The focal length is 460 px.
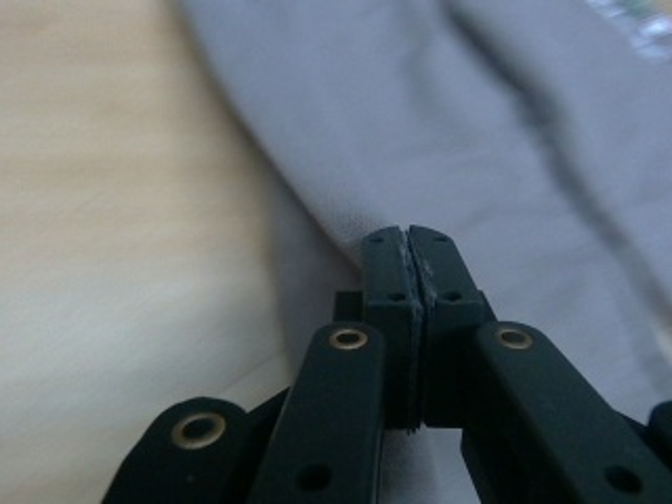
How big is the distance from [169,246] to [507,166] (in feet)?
0.465

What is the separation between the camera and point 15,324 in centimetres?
12.8

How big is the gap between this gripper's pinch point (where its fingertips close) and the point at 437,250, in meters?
0.019

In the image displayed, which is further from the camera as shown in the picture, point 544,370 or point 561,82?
point 561,82

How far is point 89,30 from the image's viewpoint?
195 mm

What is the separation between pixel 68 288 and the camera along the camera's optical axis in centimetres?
13.6

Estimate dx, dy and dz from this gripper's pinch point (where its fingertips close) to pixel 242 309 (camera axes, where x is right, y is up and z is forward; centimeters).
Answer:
(-4.5, -1.0, 3.1)

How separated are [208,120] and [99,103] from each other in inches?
1.55

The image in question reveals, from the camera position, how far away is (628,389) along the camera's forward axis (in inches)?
6.22

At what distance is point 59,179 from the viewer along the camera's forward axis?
154mm

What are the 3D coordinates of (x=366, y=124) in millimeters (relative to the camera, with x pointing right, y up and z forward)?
(13, 53, 190)

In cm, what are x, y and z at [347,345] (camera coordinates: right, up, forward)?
(0.2, -1.5, 7.1)

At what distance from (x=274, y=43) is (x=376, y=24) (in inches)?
2.17

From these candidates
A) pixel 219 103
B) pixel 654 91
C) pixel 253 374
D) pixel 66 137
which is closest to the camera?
pixel 253 374

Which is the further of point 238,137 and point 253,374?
point 238,137

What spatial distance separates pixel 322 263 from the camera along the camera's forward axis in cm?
14.8

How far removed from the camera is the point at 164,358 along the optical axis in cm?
13.1

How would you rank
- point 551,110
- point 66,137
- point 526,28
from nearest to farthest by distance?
point 66,137
point 551,110
point 526,28

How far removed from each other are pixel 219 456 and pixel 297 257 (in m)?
0.098

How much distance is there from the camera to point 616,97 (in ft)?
0.809

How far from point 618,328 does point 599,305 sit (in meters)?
0.011

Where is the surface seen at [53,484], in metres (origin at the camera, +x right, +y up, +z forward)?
(-0.067, -0.055, 0.111)

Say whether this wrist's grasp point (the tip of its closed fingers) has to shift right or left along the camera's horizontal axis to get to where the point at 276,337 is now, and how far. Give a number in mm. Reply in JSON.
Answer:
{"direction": "left", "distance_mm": 34}

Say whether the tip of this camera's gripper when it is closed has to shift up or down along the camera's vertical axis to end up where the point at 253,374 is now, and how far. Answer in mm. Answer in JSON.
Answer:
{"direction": "down", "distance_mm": 28}

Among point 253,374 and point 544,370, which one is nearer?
point 544,370

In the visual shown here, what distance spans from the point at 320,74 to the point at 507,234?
104mm

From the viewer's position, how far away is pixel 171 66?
0.194 meters
